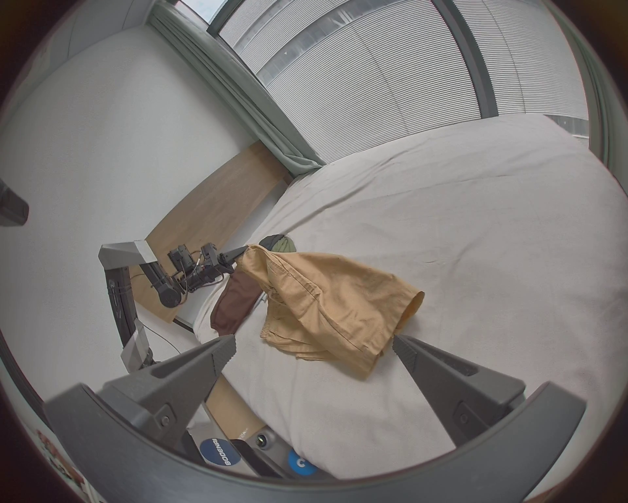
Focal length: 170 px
**Find the depth of the spot at pixel 341,137. Answer in inches.**
Estimated at 44 inches.

**If I'm looking through this camera, how far away is the spot at pixel 185,223 in inches?**
It's roughly 34 inches from the lens.

**I want to know how far the spot at pixel 399,111 is from the camera. Answer in inches.**
33 inches from the camera.

**camera to the spot at pixel 266,303 distance pls
Answer in inches.**
About 22 inches from the camera.

